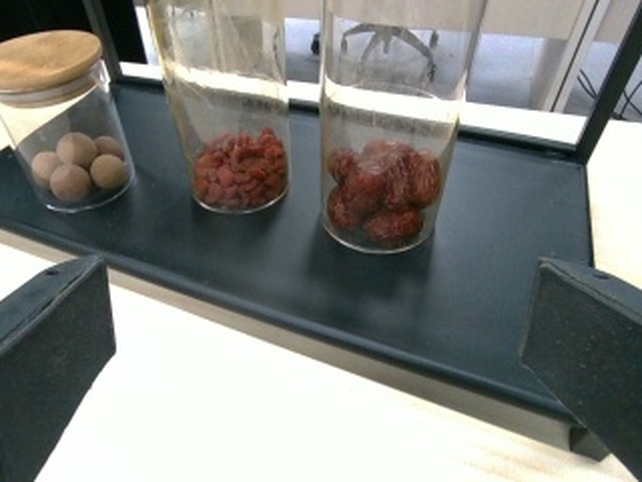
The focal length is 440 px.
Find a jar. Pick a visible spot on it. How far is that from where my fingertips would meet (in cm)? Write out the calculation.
Where the fingertips would meet: pixel (308, 266), depth ≈ 11.2 cm
Jar: pixel (39, 75), depth ≈ 21.5 cm
Forward = object depth - fingertip depth = 21.5 - 11.2 = 10.3 cm
Right of the fingertips ≈ -12.5 cm
Down from the fingertips ≈ -8.9 cm
Distance = √(forward² + right² + down²) = √(10.3² + (-12.5)² + (-8.9)²) = 18.5 cm
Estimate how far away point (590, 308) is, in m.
0.07
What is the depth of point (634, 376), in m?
0.07
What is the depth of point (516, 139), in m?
0.29
